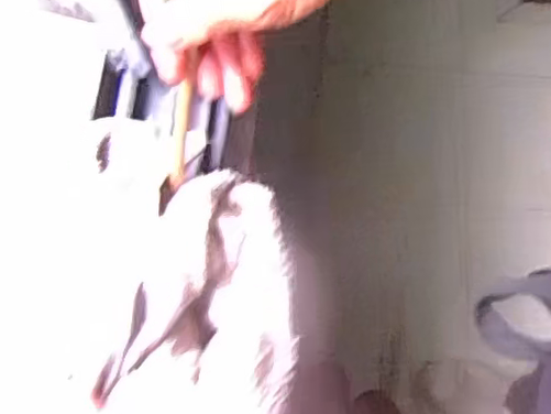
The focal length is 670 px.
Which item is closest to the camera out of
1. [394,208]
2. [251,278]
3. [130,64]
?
[251,278]

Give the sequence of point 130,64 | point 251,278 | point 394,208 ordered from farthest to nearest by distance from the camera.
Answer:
point 394,208, point 130,64, point 251,278

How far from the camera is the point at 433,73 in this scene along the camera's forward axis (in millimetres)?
1384

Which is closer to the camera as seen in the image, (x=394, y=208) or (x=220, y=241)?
(x=220, y=241)

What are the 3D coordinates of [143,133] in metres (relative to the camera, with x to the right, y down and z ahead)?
(-0.083, -0.047, 0.433)

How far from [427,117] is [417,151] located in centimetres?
7.6

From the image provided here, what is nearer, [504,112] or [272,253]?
[272,253]

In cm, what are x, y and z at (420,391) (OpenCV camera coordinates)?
(26.1, 33.2, 118.8)

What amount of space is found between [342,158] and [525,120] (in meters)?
0.419

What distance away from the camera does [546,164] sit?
1419mm

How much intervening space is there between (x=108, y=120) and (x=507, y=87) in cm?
116.6

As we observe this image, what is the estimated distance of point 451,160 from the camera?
1.411 metres

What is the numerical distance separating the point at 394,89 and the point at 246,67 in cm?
110.3

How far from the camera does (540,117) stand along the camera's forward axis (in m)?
1.435

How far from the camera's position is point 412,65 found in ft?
4.524

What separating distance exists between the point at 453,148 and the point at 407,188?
0.141m

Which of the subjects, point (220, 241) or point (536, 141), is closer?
point (220, 241)

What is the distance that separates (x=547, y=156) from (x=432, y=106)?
0.913 ft

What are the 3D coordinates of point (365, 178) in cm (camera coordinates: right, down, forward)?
(18.9, -5.9, 138.6)

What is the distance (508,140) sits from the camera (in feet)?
4.681

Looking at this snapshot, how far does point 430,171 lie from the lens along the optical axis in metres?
1.405

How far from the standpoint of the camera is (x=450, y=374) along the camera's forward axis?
1195 millimetres

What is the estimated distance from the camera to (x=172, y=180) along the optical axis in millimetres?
384
